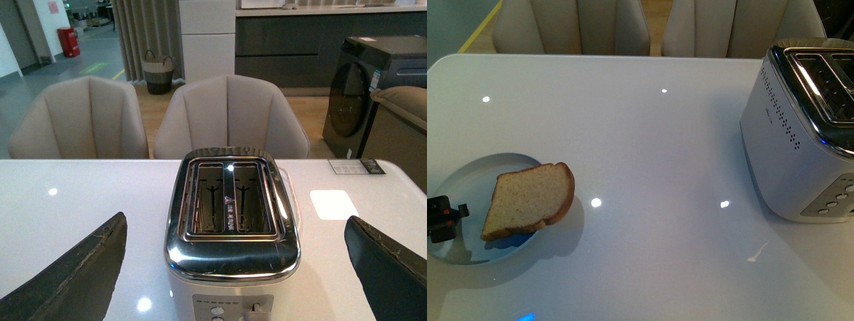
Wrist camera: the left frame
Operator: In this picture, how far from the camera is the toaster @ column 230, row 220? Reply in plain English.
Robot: I'd estimate 31.6 cm.
